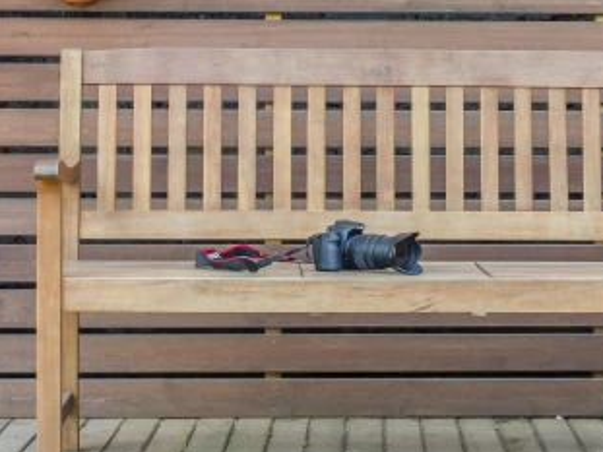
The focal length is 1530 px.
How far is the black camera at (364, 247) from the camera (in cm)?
355.5
